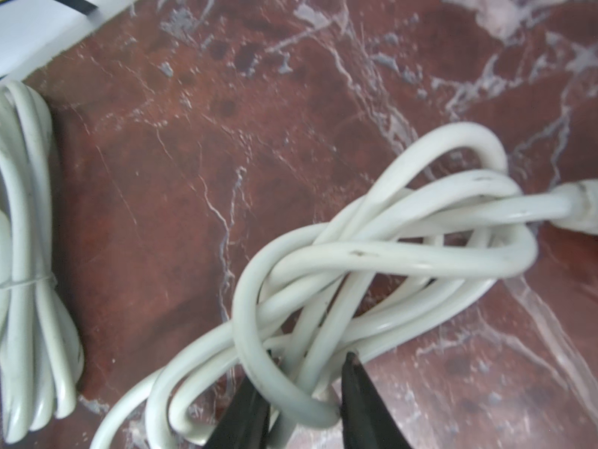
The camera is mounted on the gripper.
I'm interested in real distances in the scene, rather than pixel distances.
Input: Distance of the point at (400, 435) relative to the point at (67, 63)? Roughly is fine.
Output: 0.23 m
Input: How far does the point at (12, 203) lie from the point of view of this shot? Roughly is fine.
Output: 0.13 m
Input: Quick check: how far is the point at (357, 407) from the point at (290, 63)? Roughly is fine.
Output: 0.13 m
